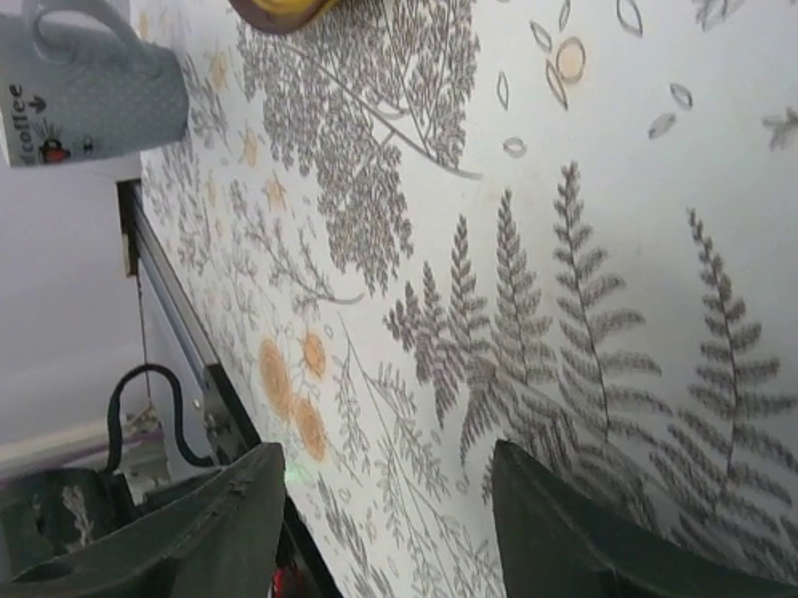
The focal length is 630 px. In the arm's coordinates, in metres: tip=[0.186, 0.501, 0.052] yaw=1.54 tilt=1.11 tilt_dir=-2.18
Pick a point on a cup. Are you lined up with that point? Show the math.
Cup: pixel (77, 93)
Spot straight below the gripper: (494, 429)
Gap right in the image ≈ -0.239 m
Gap up in the image ≈ 0.091 m
Image right, in the arm's axes = (cos(yaw), sin(yaw)) = (cos(1.54), sin(1.54)) = (0.031, 1.000)
Image up, in the arm's axes = (-sin(yaw), cos(yaw)) = (-1.000, 0.031)
Move = gap right × image right + gap up × image up = -0.239 × (0.031, 1.000) + 0.091 × (-1.000, 0.031) = (-0.098, -0.236) m
Target = tip + move = (0.186, 0.501) + (-0.098, -0.236) = (0.088, 0.265) m
Length of the move = √((-0.098)² + (-0.236)²) = 0.256 m
Lined up (within 0.02 m)? 0.256 ≥ 0.02, so no
